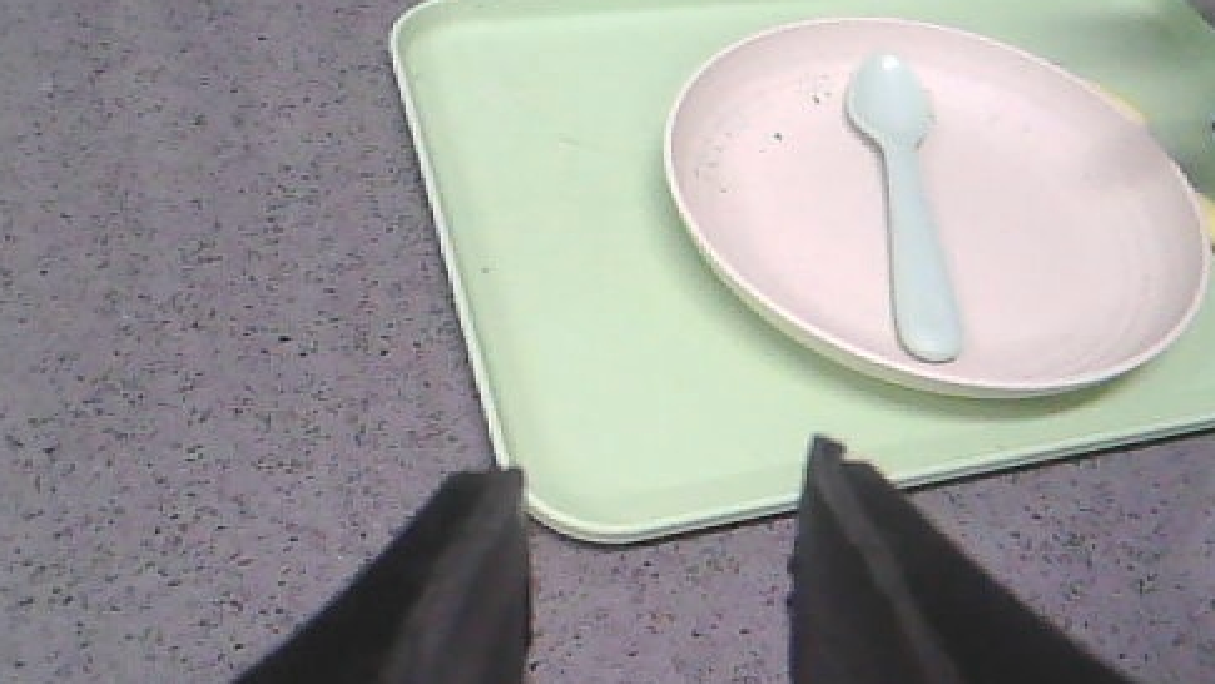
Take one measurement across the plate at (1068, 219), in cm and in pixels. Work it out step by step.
Actual size: about 19.4 cm
Edge pixels: (670, 120), (1200, 297)
Size in the image = sqrt((1200 - 670)^2 + (297 - 120)^2) = 559 px
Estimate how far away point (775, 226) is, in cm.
45.2
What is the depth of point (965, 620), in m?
0.09
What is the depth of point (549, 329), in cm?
40.8
